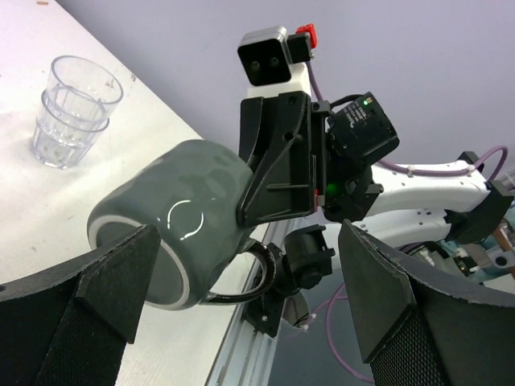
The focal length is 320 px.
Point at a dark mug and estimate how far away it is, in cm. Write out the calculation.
Position in the image: (188, 193)
Edge pixels: (158, 159), (195, 304)
Size in pixels = sqrt((195 - 158)^2 + (304 - 159)^2) = 150 px
Physical size: about 9.2 cm
Distance from the camera = focal length * physical size / size in pixels = 320 * 9.2 / 150 = 19.6 cm
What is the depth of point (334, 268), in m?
0.51
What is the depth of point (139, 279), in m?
0.13
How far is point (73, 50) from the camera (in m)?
0.63
